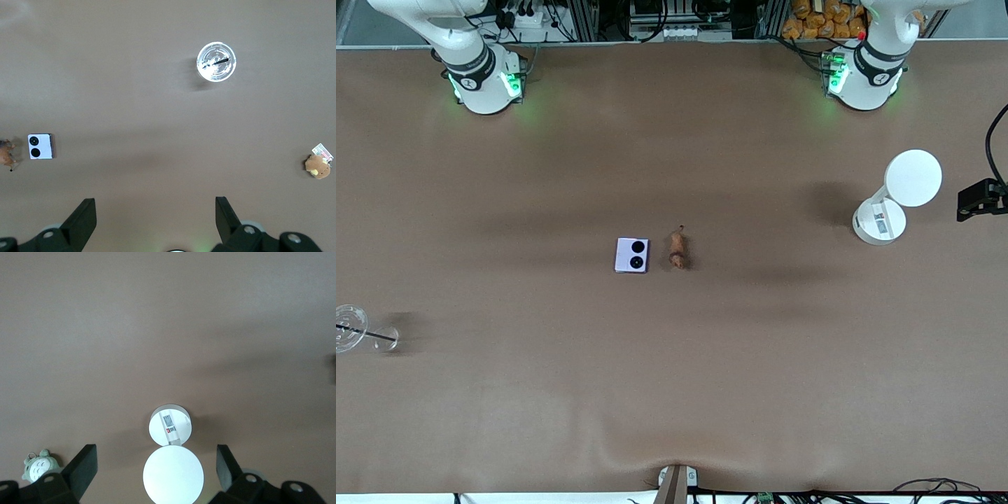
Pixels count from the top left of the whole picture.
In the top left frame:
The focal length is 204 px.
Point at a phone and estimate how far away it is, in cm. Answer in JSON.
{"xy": [41, 146], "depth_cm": 67.6}
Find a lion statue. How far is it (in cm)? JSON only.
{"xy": [6, 152], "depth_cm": 67.6}
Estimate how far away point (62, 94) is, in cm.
66.6
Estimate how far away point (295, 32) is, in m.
0.618
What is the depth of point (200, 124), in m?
0.669
